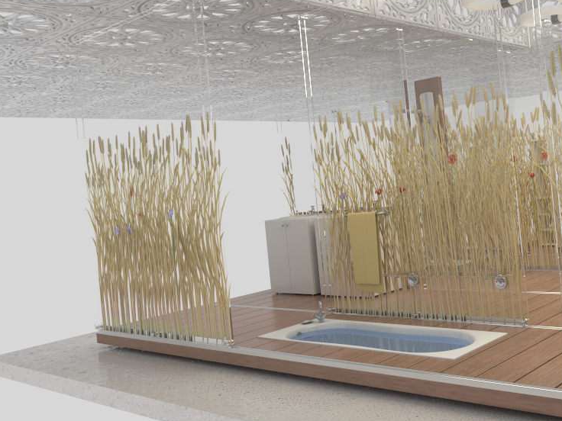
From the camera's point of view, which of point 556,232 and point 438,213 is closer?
point 556,232

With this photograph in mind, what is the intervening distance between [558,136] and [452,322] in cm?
224

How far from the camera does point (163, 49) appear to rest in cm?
518

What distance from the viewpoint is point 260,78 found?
9.98 meters

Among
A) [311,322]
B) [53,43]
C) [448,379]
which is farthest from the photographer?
[53,43]

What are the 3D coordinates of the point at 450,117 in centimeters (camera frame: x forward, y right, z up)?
(489, 124, 68)

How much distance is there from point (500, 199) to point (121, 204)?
3.07m

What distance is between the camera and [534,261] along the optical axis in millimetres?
7137

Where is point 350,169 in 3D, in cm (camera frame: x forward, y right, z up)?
(558, 58, 34)

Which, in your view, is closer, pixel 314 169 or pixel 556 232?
pixel 556 232

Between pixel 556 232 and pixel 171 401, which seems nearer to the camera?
pixel 556 232

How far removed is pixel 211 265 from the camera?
498cm

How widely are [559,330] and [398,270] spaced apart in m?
1.31

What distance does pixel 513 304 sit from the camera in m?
4.68

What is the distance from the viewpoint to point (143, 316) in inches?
223

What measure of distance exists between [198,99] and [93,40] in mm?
1533

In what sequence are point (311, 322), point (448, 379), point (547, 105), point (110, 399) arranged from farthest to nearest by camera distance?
point (311, 322) > point (110, 399) > point (448, 379) > point (547, 105)

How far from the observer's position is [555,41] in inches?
121

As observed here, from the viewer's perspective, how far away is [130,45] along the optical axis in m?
5.47

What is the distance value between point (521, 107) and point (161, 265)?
4161 millimetres

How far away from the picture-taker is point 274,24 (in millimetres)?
6858

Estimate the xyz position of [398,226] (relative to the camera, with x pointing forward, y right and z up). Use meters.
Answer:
(5.31, 0.92, -0.13)

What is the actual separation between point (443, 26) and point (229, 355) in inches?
112
